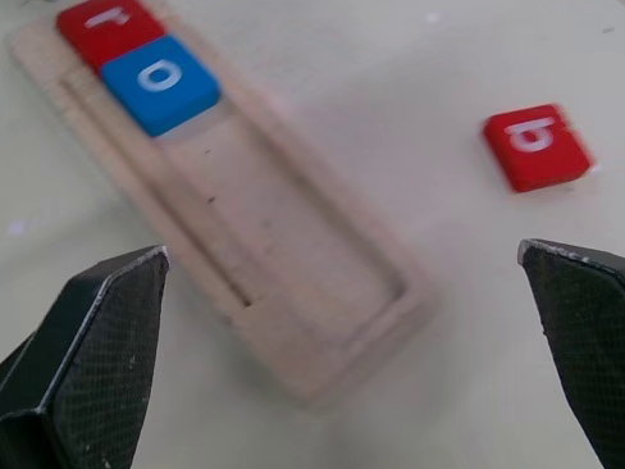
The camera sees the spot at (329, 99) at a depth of 0.190 m.
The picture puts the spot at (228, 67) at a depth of 0.190 m.
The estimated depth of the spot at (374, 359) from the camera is 0.148 m.
